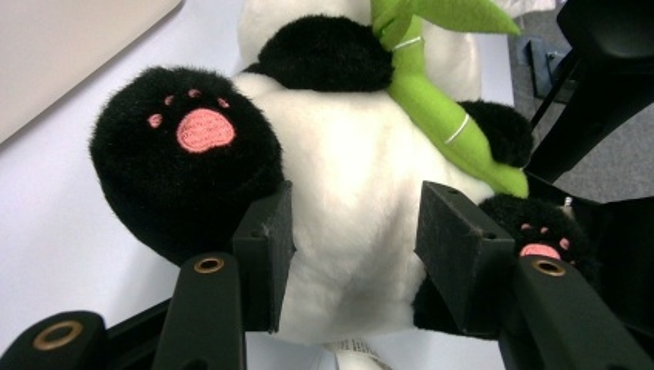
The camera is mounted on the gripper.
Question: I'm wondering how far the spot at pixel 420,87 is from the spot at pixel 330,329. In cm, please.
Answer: ~10 centimeters

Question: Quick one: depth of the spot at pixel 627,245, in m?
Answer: Close to 0.32 meters.

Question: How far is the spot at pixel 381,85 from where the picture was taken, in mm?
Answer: I'd estimate 129 millimeters.

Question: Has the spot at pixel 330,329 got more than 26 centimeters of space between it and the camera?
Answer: No

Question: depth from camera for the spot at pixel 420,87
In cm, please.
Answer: Approximately 13 centimeters.

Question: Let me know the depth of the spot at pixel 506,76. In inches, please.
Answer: 11 inches or so.

